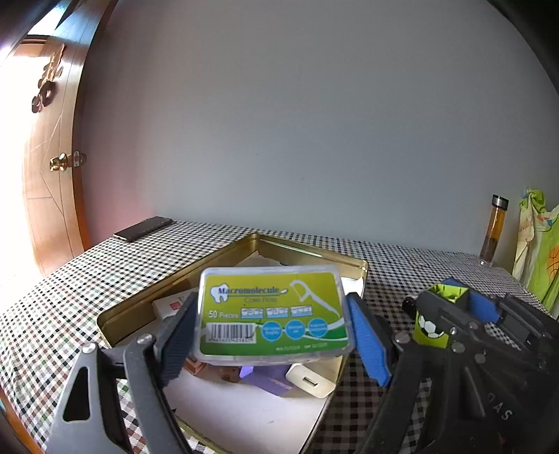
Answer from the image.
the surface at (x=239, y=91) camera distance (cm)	43
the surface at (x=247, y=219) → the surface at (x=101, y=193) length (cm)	59
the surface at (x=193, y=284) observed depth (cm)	25
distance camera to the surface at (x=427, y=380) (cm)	14
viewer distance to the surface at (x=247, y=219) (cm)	54
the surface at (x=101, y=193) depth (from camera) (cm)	59
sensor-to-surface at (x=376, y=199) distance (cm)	47
